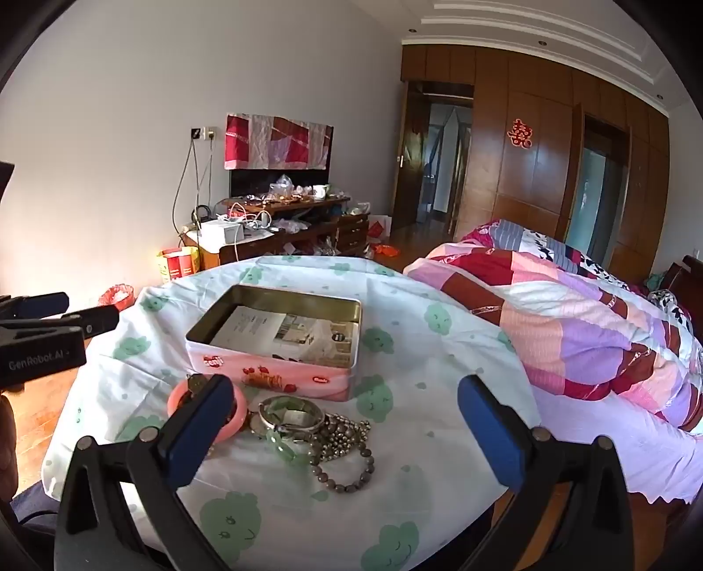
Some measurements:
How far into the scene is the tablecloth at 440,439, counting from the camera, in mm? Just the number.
225

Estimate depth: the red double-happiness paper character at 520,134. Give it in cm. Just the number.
202.0

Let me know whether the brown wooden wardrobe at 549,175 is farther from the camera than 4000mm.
no

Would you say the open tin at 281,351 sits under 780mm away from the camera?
yes

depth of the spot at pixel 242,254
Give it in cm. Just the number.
132.9

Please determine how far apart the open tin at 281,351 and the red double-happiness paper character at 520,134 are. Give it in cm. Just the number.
319.3

